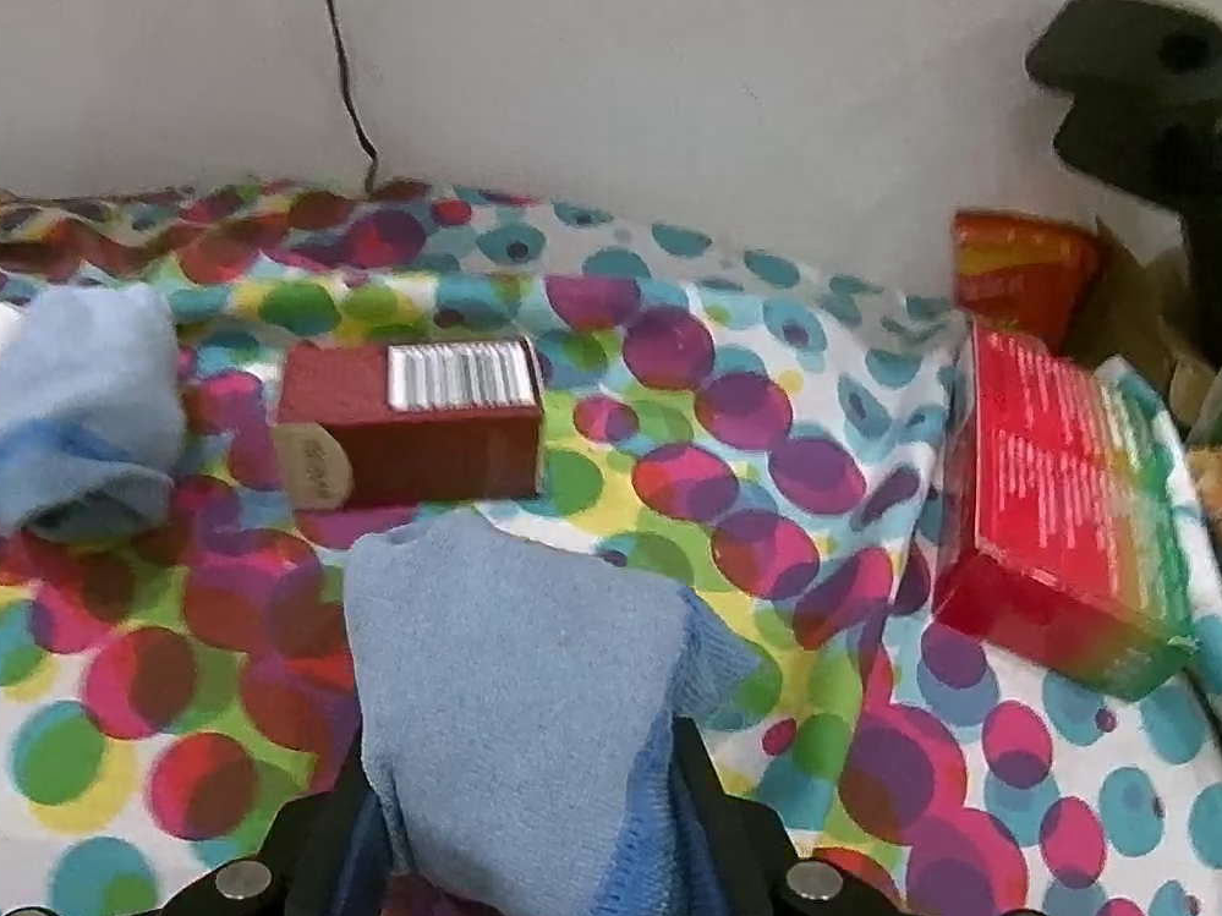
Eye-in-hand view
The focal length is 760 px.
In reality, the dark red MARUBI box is 0.038m wide.
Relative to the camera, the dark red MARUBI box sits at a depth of 0.161m.
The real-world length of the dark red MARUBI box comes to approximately 0.060m.
